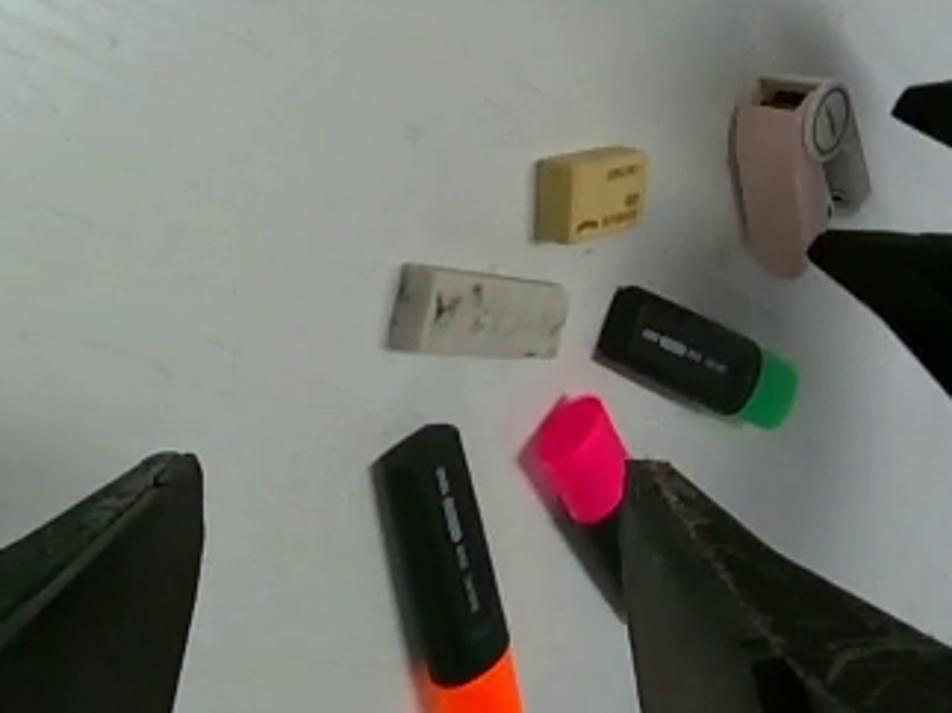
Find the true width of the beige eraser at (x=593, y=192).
That'd be about 2.3 centimeters.
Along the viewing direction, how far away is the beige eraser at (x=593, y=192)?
Approximately 31.1 centimeters.
